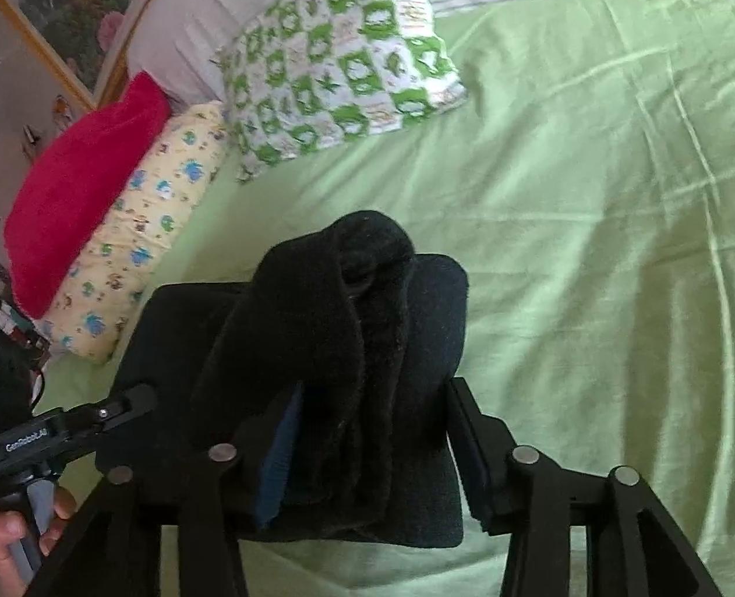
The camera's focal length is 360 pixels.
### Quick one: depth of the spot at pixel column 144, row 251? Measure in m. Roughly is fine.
Depth: 0.48 metres.

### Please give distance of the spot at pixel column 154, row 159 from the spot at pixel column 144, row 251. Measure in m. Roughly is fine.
I'd say 0.15 metres.

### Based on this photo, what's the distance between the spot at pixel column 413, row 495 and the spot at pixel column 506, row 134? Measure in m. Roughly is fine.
Looks like 0.24 metres.

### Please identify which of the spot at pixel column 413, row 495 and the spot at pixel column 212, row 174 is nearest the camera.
That's the spot at pixel column 413, row 495.

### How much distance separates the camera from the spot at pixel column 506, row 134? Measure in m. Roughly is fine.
It's 0.23 metres away.

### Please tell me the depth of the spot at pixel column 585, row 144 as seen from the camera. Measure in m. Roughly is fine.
0.19 metres from the camera.

